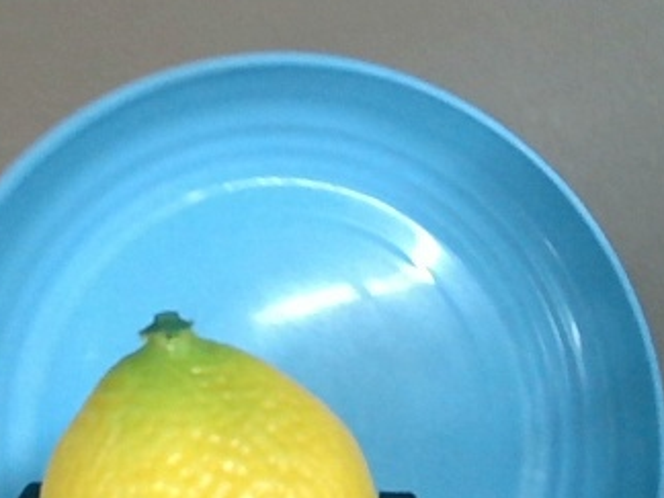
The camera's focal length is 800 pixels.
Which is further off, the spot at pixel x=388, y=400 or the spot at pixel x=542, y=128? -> That would be the spot at pixel x=542, y=128.
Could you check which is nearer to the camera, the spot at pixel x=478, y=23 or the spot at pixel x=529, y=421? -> The spot at pixel x=529, y=421 is nearer the lens.
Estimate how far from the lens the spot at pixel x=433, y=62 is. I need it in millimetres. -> Approximately 260 mm.
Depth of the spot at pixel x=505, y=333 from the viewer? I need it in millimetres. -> About 235 mm from the camera.
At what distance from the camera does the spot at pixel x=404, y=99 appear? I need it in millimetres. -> 229 mm or so.
